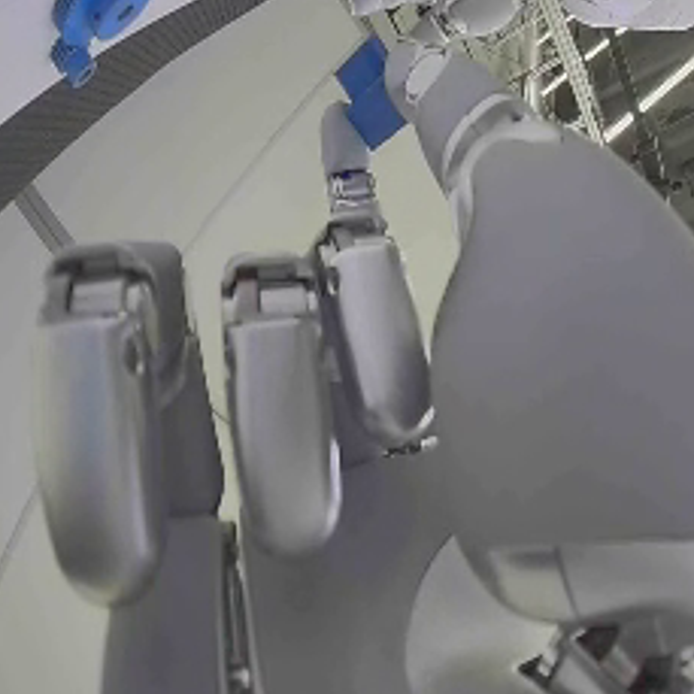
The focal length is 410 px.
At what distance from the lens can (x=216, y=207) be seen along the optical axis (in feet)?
3.82

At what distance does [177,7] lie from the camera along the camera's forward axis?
276mm

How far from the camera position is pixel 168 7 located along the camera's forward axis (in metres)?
0.26

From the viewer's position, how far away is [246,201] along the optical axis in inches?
48.66

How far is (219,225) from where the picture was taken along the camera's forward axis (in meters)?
1.18
